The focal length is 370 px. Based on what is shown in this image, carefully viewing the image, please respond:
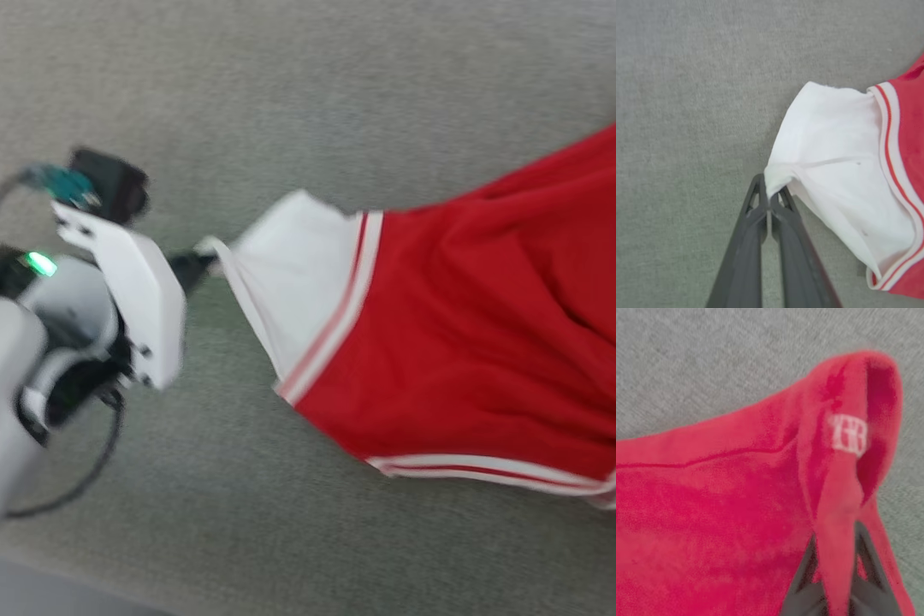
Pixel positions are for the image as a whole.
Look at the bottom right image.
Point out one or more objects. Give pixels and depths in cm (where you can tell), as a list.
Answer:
- small white tag [848, 435]
- garment [649, 521]: 14.2 cm

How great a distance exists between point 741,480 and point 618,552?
0.165 feet

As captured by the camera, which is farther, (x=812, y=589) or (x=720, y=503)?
(x=720, y=503)

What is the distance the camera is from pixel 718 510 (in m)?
0.139

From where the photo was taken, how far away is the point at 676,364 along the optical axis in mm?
160

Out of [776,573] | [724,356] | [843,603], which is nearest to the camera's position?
[843,603]

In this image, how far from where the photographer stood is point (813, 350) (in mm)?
154

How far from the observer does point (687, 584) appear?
0.138 m

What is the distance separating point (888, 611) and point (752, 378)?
111 mm

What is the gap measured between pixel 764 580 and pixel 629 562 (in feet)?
0.159

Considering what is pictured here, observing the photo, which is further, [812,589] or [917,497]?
[917,497]

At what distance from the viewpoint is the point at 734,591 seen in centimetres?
13.5

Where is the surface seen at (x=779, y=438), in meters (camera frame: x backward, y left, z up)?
(-0.135, -0.004, 0.008)

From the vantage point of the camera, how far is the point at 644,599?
0.139m

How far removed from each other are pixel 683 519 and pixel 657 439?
3.3 cm

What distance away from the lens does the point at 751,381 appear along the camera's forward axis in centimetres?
15.4

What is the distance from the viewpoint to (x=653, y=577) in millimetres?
139

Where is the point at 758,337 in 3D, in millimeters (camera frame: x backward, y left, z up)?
(-158, 5, 52)
